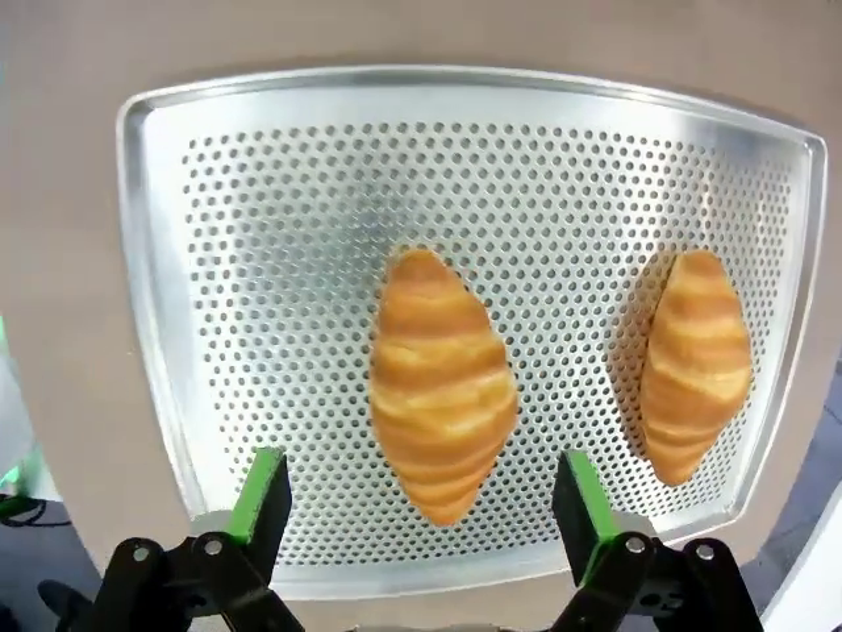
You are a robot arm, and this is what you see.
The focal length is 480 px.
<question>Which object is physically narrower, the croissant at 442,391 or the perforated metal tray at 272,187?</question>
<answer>the croissant</answer>
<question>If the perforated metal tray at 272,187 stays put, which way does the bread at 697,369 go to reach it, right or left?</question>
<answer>left</answer>
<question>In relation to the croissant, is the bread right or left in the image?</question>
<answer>right</answer>
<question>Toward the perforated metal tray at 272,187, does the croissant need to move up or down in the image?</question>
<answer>up</answer>
